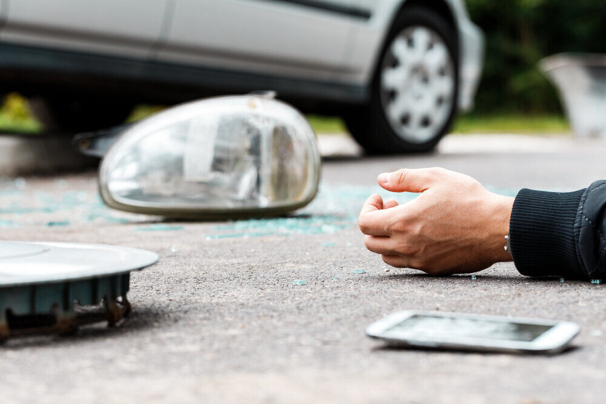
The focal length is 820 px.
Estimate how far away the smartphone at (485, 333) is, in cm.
105.0
